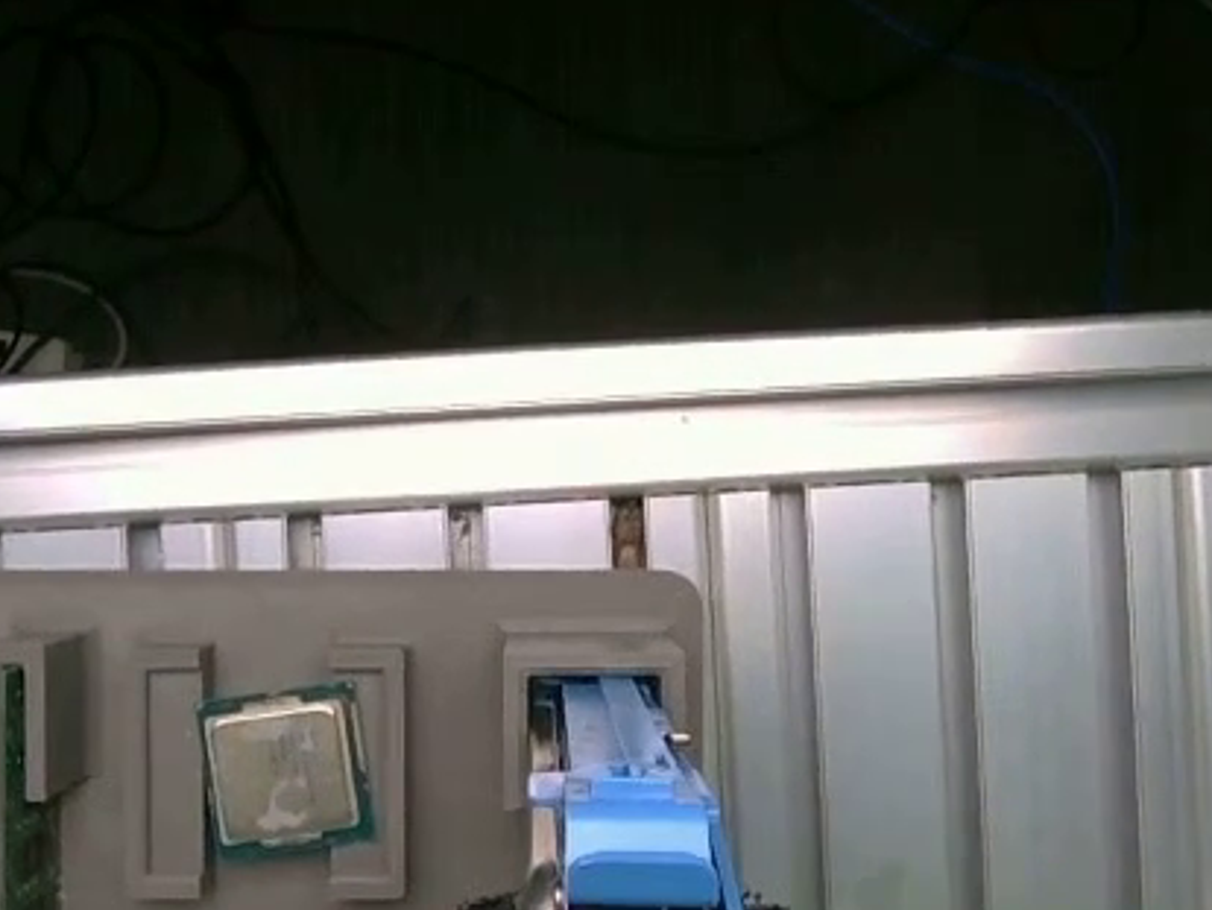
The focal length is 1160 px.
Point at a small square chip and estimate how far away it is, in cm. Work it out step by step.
Position in the image: (285, 768)
Endpoints: (276, 694), (296, 848)
Span in pixels = sqrt((296 - 276)**2 + (848 - 694)**2) = 155 px
Real span ~ 3.6 cm
Distance = focal length * real span / span in pixels = 1160 * 3.6 / 155 = 26.9 cm
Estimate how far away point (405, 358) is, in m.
0.283
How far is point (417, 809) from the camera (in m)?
0.277
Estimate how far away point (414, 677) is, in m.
0.277
